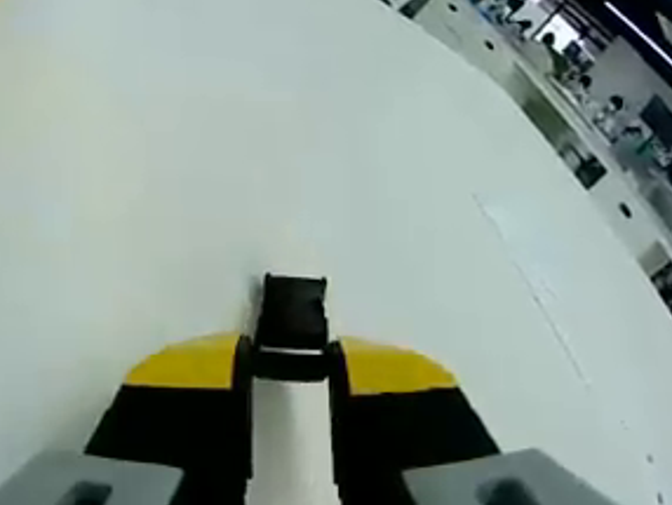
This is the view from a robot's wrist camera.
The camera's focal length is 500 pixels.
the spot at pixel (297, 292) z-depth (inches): 5.9
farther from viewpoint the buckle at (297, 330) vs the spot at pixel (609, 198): spot at pixel (609, 198)
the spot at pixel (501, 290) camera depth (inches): 11.5
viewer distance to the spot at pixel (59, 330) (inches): 4.3
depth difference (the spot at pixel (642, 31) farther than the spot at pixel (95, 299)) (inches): 162.2
